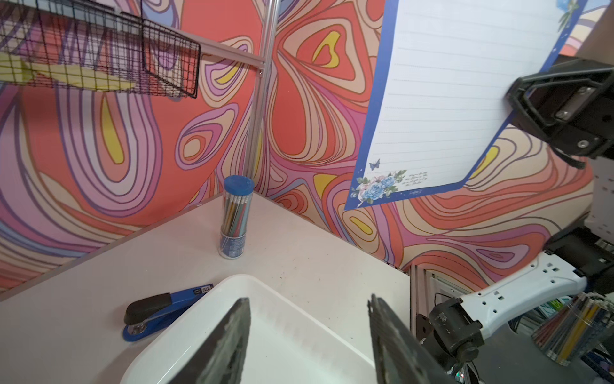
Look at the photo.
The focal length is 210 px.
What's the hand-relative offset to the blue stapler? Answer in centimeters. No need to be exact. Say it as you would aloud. Left by twenty-seven centimetres, down by twenty-six centimetres, forward by eighteen centimetres.
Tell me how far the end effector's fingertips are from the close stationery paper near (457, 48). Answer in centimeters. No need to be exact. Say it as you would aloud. Twenty centimetres.
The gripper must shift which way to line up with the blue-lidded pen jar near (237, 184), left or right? Left.
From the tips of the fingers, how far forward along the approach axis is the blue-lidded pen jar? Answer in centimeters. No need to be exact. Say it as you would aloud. Thirty-nine centimetres.
